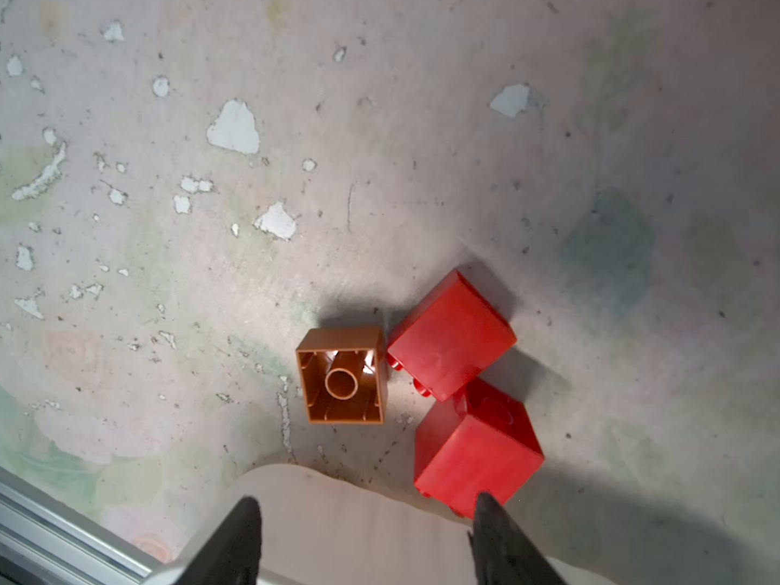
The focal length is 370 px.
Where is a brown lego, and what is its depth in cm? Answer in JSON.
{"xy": [342, 364], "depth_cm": 14.1}
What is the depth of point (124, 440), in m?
0.20
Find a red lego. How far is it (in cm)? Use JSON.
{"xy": [479, 451], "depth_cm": 13.4}
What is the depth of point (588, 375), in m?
0.15
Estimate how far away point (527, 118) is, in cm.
12.4
